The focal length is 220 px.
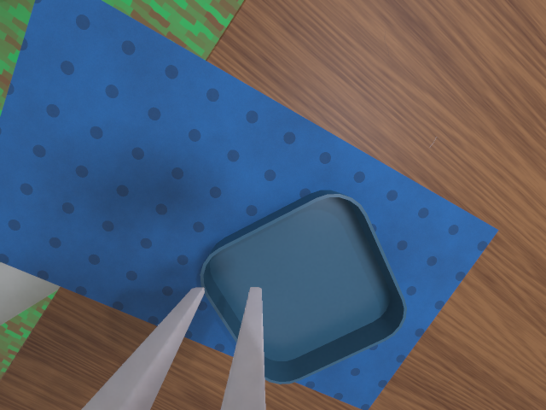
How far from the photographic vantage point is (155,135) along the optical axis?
173 mm

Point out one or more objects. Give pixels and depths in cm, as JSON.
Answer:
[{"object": "tray", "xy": [308, 284], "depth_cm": 19.9}]

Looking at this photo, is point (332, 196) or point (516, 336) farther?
point (516, 336)

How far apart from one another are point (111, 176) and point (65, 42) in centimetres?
9.7

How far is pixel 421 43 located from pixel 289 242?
7.30 inches

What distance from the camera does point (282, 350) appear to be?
0.212m

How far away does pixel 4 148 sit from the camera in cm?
17.1

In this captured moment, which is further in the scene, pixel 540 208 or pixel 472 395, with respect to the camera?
pixel 472 395

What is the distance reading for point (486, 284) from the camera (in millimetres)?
211

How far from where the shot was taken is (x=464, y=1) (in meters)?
0.165

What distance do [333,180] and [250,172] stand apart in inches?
2.72

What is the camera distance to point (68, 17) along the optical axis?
0.512 ft

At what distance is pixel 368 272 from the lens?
19.9 centimetres

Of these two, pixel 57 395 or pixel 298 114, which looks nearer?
pixel 298 114

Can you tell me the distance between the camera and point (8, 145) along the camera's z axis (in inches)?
6.72

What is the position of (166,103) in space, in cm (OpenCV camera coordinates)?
(-8.1, -7.7, 16.9)

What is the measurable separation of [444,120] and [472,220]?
9.3cm

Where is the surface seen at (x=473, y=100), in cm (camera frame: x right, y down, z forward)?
(16.1, -8.4, 17.9)
